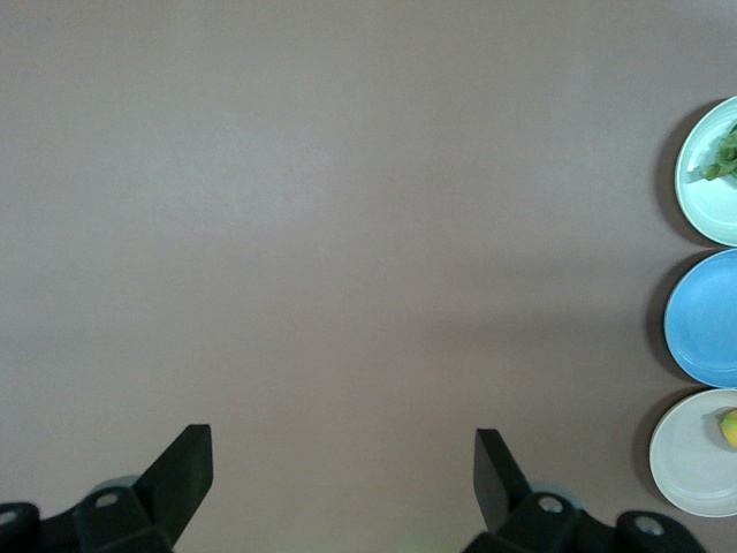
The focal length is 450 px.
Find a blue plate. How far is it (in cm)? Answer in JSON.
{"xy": [703, 304], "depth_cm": 62.1}
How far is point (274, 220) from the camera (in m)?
0.626
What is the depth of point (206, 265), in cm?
63.8
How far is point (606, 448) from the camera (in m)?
0.662
